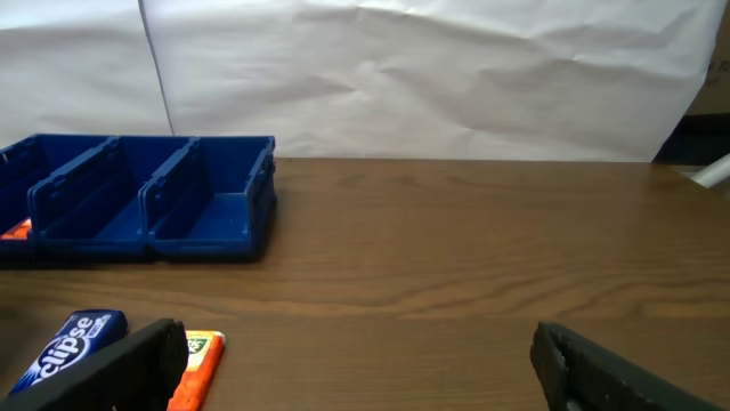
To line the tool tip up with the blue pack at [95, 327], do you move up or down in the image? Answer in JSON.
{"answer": "down"}
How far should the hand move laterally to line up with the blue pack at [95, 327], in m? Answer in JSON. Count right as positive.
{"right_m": -0.201}
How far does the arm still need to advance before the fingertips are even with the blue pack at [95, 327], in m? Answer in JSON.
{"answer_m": 0.124}
